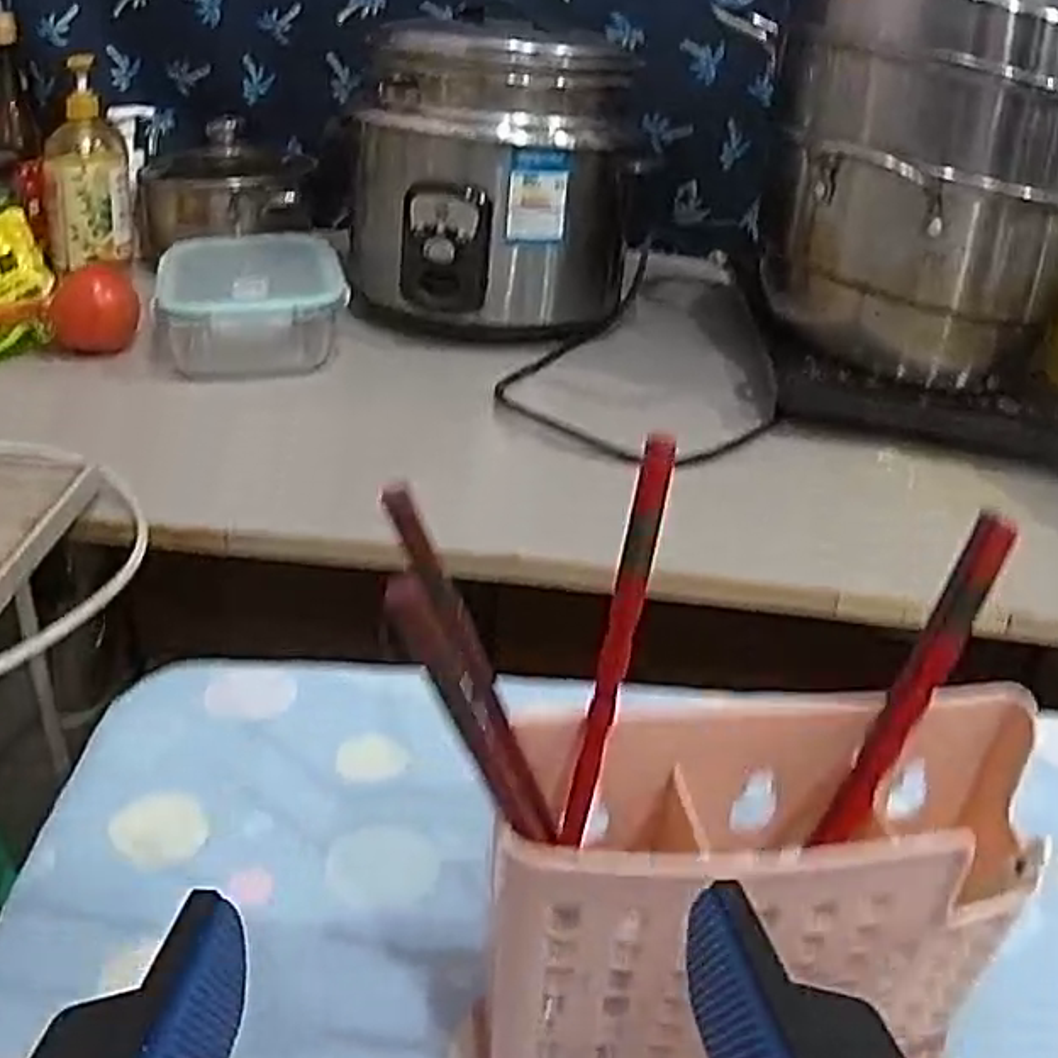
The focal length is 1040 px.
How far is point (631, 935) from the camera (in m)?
0.284
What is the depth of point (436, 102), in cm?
73.8
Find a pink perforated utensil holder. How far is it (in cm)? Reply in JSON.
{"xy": [904, 913], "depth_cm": 28.7}
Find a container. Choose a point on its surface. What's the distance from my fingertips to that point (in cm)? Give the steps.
Where the fingertips would meet: pixel (458, 903), depth ≈ 13.1 cm
Container: pixel (236, 300), depth ≈ 73.7 cm
Forward = object depth − fingertip depth = 73.7 − 13.1 = 60.6 cm
Right of the fingertips ≈ -16.7 cm
Down from the fingertips ≈ -28.1 cm
Straight-line distance = √(forward² + right² + down²) = √(60.6² + (-16.7)² + (-28.1)²) = 68.9 cm
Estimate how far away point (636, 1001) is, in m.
0.304
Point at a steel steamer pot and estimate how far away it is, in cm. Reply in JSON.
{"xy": [952, 109], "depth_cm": 60.2}
